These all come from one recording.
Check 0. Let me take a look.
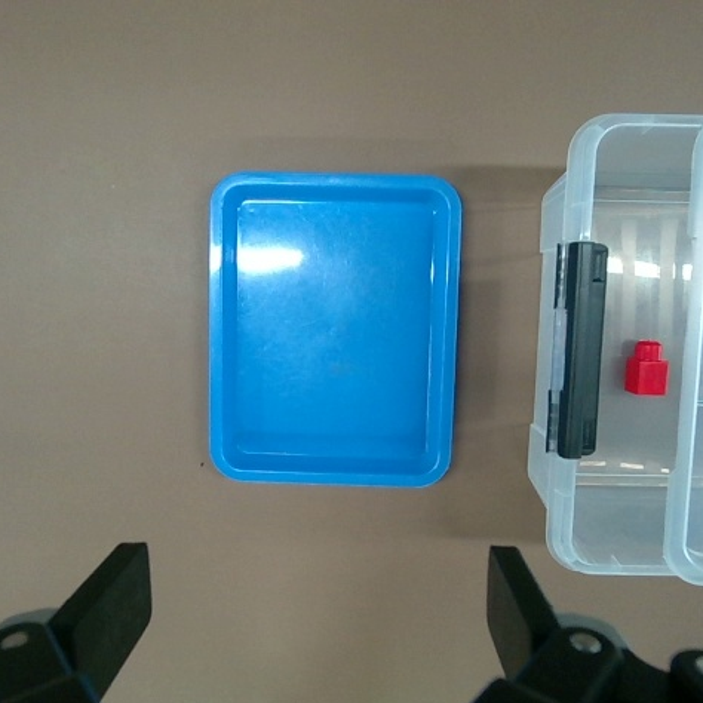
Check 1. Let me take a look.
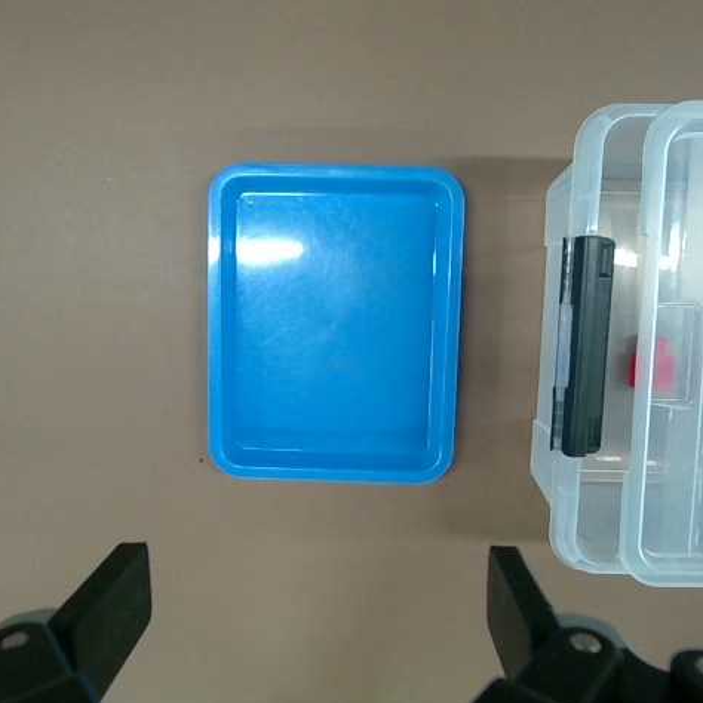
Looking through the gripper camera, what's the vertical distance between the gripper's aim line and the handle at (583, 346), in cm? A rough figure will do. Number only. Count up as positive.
5
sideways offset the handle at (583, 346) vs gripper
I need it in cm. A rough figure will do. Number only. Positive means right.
19
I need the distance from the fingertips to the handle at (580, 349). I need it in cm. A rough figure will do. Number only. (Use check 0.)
37
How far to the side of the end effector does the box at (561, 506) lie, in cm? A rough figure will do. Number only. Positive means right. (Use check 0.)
19
